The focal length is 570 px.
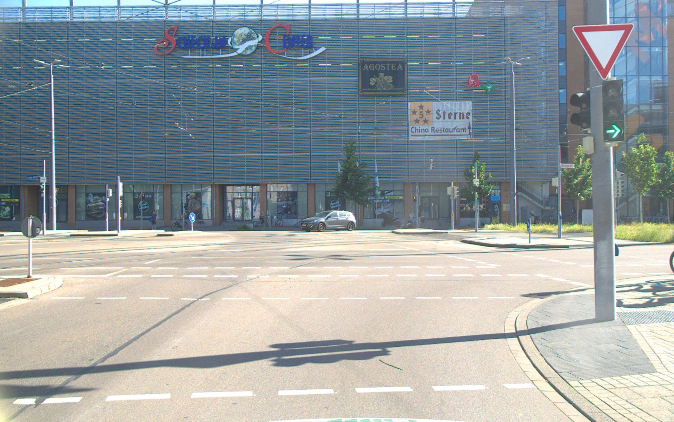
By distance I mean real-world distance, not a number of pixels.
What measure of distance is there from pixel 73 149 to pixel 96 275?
186 feet

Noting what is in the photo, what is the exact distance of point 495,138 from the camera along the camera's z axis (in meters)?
62.3

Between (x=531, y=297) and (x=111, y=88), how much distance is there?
6553 centimetres

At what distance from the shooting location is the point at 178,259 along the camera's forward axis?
16.8m

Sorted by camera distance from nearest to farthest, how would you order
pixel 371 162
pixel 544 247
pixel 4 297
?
1. pixel 4 297
2. pixel 544 247
3. pixel 371 162

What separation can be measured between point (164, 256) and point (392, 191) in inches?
1829

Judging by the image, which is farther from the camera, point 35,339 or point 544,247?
point 544,247

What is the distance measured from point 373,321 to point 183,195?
58412 millimetres

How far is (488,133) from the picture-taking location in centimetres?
6234

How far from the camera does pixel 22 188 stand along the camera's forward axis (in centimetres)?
6352

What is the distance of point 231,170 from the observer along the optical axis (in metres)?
62.7

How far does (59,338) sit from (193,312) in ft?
6.98

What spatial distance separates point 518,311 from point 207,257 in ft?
35.7

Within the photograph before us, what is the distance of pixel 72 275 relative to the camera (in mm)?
12787

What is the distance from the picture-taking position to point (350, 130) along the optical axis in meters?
62.5

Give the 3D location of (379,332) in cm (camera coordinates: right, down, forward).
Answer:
(48, 154, 735)

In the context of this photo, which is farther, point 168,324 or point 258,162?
point 258,162

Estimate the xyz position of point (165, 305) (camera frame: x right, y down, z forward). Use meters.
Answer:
(-2.83, 1.49, 9.09)

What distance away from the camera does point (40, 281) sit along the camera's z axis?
10.9 m

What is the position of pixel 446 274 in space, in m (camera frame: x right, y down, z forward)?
(2.47, 1.51, 13.47)

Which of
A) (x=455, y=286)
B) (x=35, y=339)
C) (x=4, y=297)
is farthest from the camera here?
(x=455, y=286)

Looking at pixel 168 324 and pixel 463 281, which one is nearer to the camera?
pixel 168 324

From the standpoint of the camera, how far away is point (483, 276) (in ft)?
43.5
